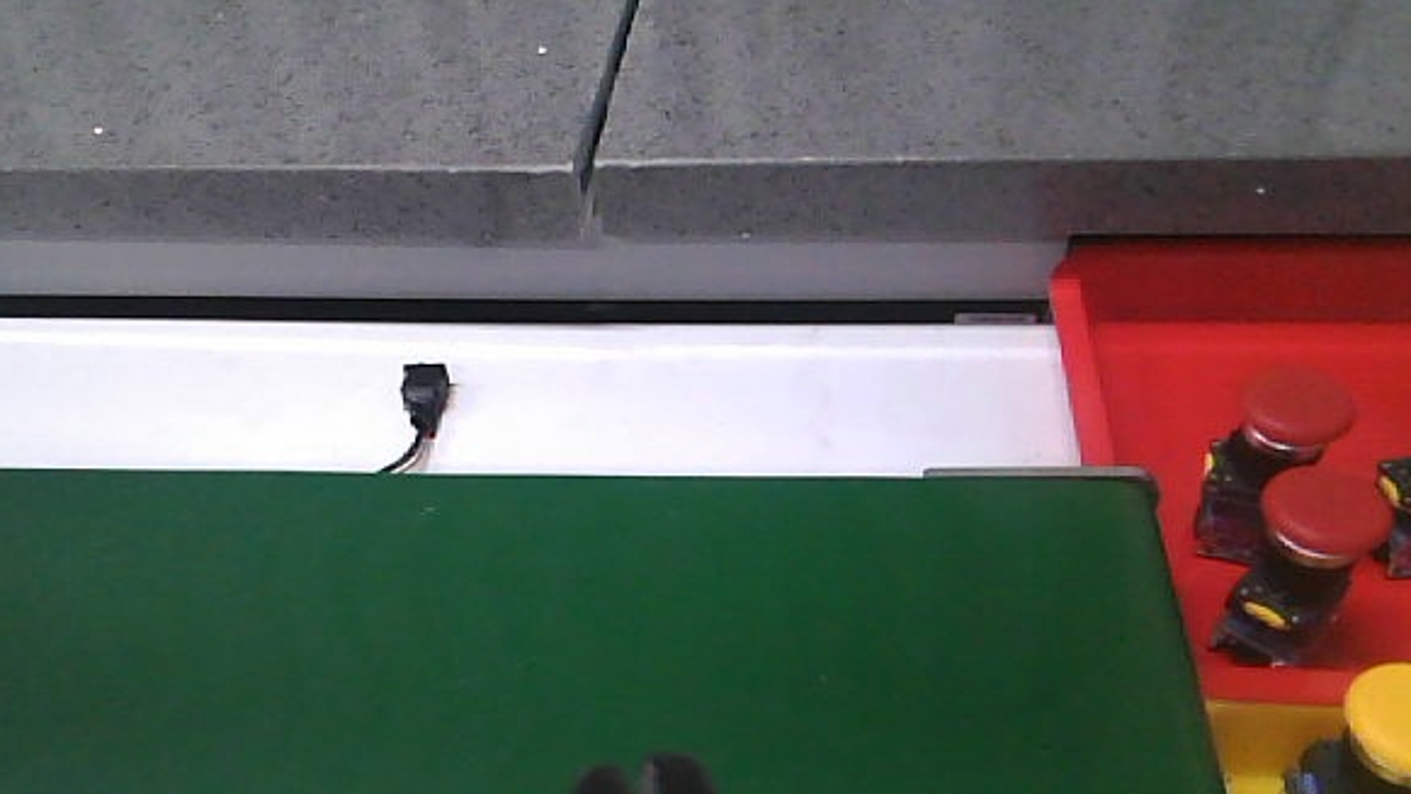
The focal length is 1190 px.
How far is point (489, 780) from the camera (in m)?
0.36
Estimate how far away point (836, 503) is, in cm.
42.3
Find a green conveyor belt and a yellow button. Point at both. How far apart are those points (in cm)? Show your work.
Green conveyor belt: pixel (907, 668), depth ≈ 37.5 cm
Yellow button: pixel (1380, 693), depth ≈ 34.5 cm
Offset across the image ≈ 12.8 cm
Depth offset = 37.5 - 34.5 = 3.0 cm
Straight-line distance = √(offset across the image² + depth offset²) = √(12.8² + 3.0²) = 13.1 cm
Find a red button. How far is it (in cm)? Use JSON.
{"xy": [1295, 406], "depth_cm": 42.3}
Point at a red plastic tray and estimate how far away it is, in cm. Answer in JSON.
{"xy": [1164, 326], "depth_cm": 56.6}
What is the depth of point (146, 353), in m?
0.63
